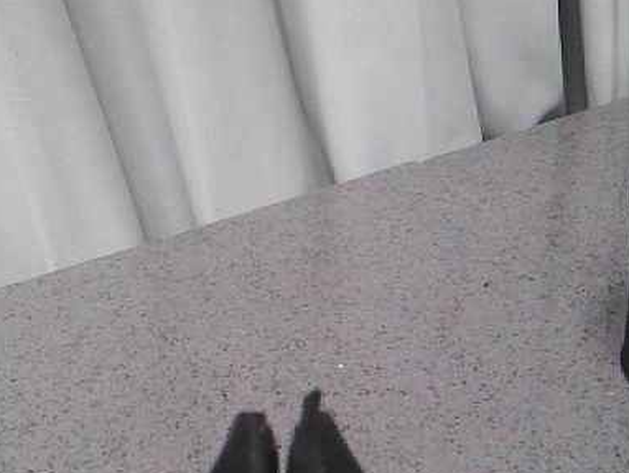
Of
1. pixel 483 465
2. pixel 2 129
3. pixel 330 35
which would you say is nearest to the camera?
pixel 483 465

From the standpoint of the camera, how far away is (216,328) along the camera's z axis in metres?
0.483

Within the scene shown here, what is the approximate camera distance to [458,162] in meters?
0.636

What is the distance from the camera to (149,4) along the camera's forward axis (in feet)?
1.682

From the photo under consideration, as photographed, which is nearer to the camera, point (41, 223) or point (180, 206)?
point (41, 223)

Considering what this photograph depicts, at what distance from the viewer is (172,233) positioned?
2.011 ft

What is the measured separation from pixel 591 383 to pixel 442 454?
0.287 feet

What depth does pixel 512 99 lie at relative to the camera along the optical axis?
70.9 centimetres

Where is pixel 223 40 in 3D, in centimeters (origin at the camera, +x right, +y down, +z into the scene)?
(-6.1, -13.1, 54.3)

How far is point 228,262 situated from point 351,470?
0.458m

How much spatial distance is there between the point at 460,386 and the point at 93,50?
321 millimetres

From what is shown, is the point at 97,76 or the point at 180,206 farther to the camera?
the point at 180,206

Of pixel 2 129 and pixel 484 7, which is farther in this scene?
pixel 484 7

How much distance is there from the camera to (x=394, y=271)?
515 mm

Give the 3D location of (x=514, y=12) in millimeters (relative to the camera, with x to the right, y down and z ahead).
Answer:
(161, -180, 665)

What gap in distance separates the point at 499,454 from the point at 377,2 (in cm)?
32.9

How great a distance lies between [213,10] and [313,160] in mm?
152

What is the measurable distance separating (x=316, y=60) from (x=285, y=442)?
1.683 feet

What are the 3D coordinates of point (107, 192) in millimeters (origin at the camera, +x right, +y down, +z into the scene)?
(-143, -31, 555)

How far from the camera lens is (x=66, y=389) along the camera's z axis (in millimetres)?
450

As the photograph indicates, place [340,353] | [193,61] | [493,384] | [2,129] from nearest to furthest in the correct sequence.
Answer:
[493,384]
[340,353]
[2,129]
[193,61]

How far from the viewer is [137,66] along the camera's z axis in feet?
1.795

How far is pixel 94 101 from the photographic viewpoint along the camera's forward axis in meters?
0.529
